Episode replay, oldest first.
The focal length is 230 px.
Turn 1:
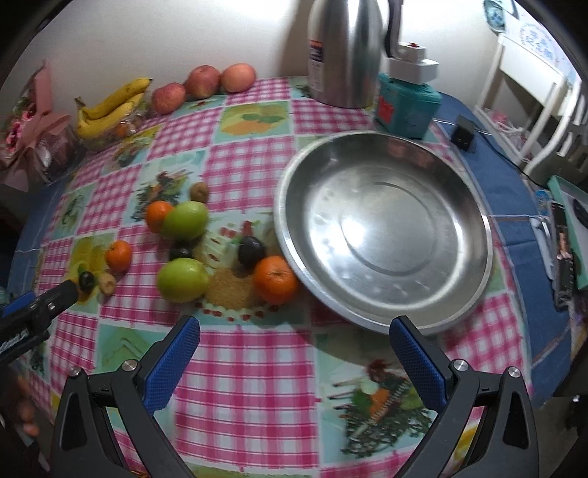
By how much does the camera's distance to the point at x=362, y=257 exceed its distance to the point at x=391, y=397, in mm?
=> 64 millimetres
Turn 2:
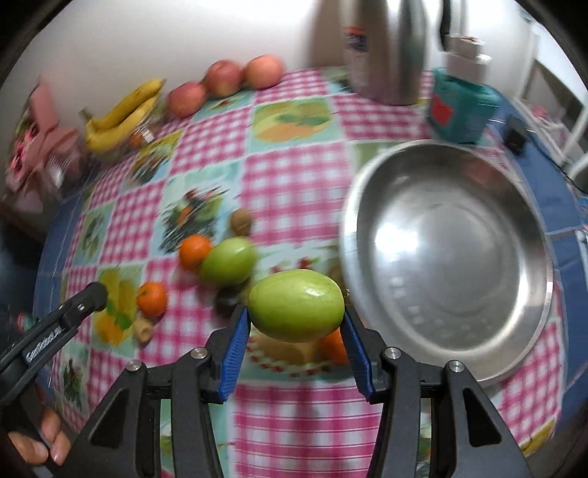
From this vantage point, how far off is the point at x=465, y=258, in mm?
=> 169 millimetres
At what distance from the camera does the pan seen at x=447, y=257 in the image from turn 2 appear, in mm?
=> 174 millimetres
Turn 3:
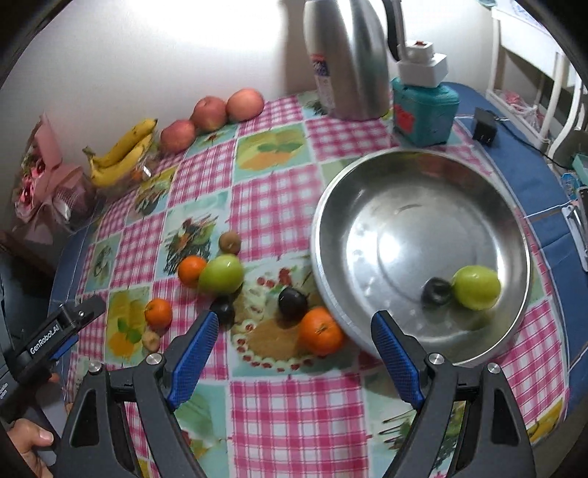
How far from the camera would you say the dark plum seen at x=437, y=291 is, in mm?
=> 159 millimetres
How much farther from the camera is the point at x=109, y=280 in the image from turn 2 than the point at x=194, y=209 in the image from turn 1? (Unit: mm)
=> 35 millimetres
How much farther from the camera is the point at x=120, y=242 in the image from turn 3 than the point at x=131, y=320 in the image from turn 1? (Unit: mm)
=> 145 millimetres
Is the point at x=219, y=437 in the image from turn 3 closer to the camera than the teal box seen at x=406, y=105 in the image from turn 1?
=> Yes
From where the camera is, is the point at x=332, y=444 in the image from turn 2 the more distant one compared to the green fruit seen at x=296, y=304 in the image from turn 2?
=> Yes
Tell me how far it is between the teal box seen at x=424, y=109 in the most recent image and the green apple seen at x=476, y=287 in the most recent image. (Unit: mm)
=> 214 millimetres
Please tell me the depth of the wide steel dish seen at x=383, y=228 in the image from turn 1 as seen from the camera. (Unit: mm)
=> 220 millimetres
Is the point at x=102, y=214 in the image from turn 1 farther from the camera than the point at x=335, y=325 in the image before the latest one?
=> Yes
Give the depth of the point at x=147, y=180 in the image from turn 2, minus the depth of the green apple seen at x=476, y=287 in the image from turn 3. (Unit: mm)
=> 150 millimetres
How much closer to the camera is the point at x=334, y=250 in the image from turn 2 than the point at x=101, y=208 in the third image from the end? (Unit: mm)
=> 63 millimetres
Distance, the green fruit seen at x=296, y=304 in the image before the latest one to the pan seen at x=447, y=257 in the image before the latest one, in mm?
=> 159 millimetres
